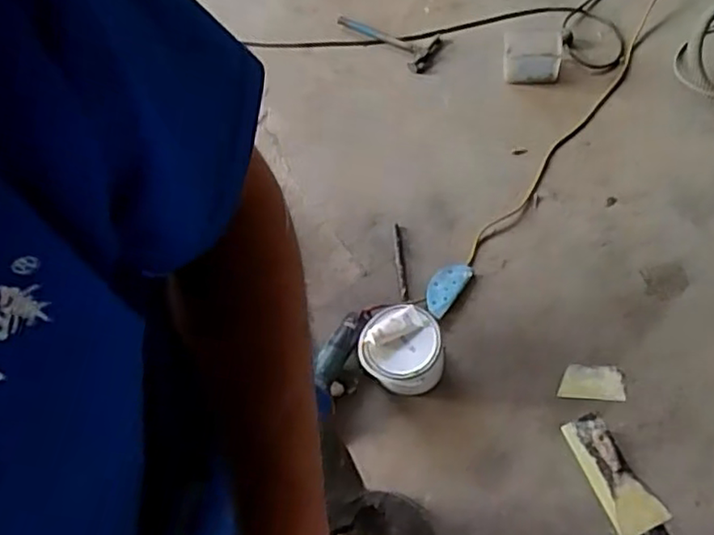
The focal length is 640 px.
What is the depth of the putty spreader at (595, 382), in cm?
136.8
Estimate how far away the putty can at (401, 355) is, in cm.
131.1
